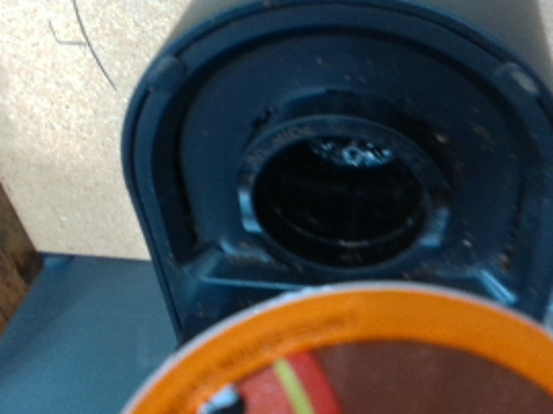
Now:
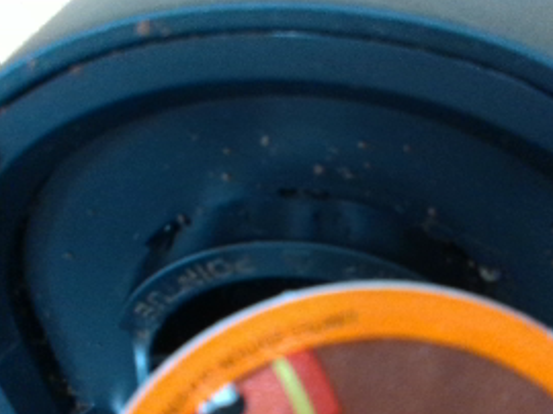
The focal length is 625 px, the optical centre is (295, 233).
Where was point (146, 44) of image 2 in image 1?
[267, 10]
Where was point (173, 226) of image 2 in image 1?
[266, 114]
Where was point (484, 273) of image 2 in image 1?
[439, 137]
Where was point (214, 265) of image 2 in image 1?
[292, 130]
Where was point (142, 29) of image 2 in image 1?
[266, 3]
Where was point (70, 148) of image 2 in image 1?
[220, 66]
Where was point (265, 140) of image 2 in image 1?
[319, 61]
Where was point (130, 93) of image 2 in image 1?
[256, 34]
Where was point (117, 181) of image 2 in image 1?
[239, 86]
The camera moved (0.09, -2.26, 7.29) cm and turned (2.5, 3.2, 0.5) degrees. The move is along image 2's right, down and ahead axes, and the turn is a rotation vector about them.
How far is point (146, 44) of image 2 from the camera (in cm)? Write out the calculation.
Same point in image 1: (267, 10)
Lens distortion: small
Corrected for the turn = (267, 10) rotated by (-2.5, -3.2, -0.5) degrees = (231, 40)
Disparity in x = 231 - 146 = 85 px
Pixels from centre = 231 - 295 = -64 px
Depth = (focal length × move right - pixels from centre × move ahead) / disparity = (625 × 0.09 - (-64) × 7.29) / 85 = (56.25 - (-466.56)) / 85 = 522.81 / 85 = 6.2 cm
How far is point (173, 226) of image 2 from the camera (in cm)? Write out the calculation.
Same point in image 1: (266, 114)
Lens distortion: small
Corrected for the turn = (266, 114) rotated by (-2.5, -3.2, -0.5) degrees = (230, 142)
Disparity in y = 142 - 226 = -84 px
Pixels from centre = 142 - 233 = -91 px
Depth = (focal length × move down - pixels from centre × move ahead) / disparity = (625 × (-2.26) - (-91) × 7.29) / (-84) = (-1412.5 - (-663.39)) / (-84) = -749.11 / (-84) = 8.9 cm
